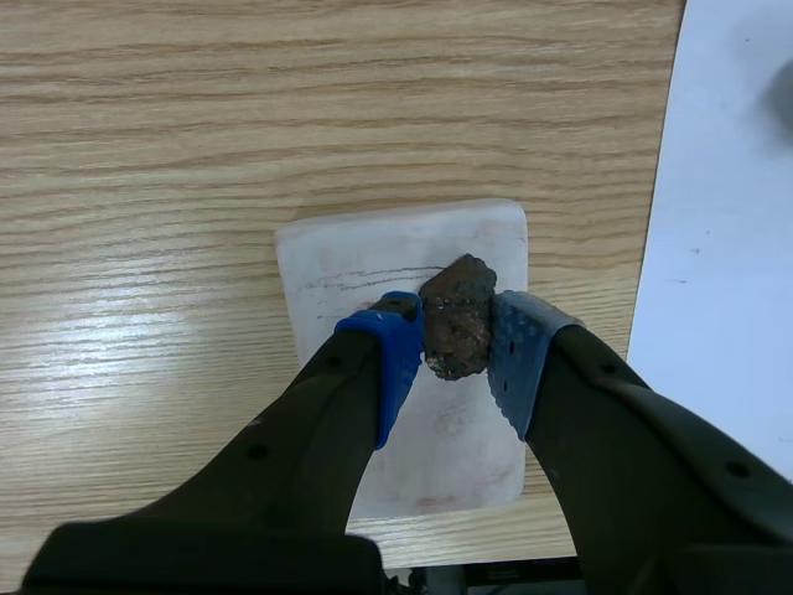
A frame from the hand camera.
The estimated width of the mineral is 0.019 metres.
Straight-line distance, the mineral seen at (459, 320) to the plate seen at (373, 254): 0.033 metres.
